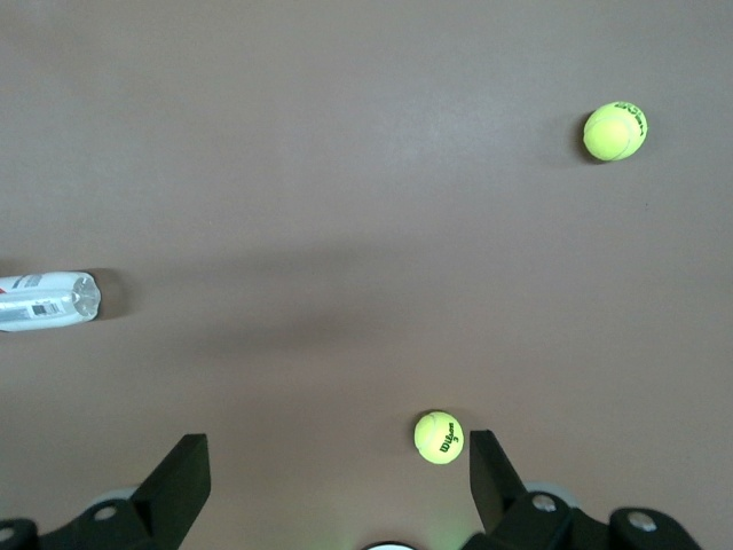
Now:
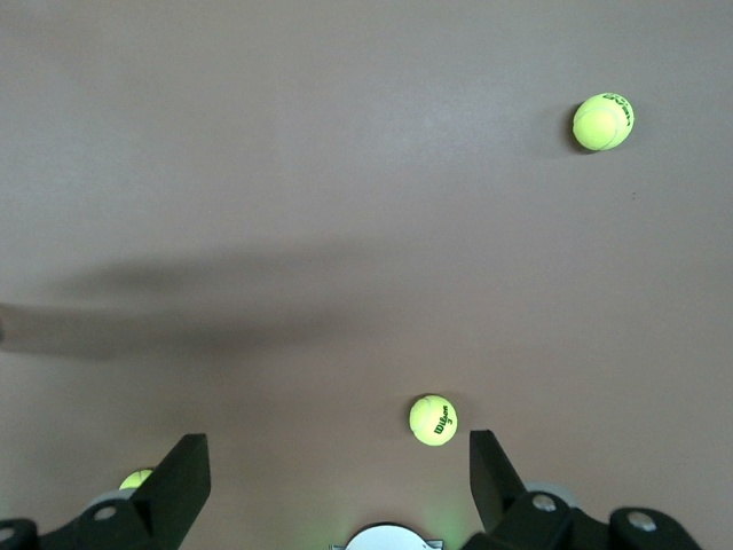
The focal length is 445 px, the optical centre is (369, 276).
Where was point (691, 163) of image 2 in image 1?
[706, 173]
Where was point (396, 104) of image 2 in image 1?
[402, 113]
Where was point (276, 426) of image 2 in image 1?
[277, 442]
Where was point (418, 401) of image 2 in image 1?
[423, 417]
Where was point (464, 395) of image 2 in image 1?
[470, 412]
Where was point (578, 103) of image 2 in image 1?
[589, 112]
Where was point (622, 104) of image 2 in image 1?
[635, 114]
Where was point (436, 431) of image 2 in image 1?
[442, 449]
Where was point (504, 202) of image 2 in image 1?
[512, 213]
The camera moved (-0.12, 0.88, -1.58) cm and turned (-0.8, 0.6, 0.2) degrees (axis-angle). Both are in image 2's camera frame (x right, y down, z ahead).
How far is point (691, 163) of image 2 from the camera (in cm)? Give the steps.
Match in image 1: (706, 173)
Lens distortion: small
With the camera's turn undone = (706, 173) rotated by (0.8, -0.6, -0.2) degrees = (699, 166)
Parallax in x = 699 − 691 = 8 px, too small to triangulate
Estimated depth ≈ 58.6 cm
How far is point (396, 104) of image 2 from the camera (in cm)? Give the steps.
Match in image 1: (402, 113)
Lens distortion: small
With the camera's turn undone = (402, 113) rotated by (0.8, -0.6, -0.2) degrees = (397, 106)
Parallax in y = 106 − 104 = 2 px, too small to triangulate
Estimated depth ≈ 57.8 cm
